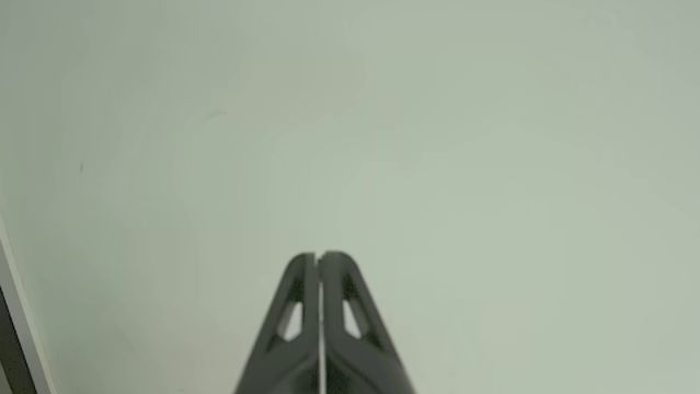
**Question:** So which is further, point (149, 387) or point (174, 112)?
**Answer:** point (149, 387)

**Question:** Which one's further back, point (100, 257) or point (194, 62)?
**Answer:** point (100, 257)

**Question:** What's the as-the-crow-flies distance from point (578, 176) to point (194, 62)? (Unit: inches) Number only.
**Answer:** 19.7

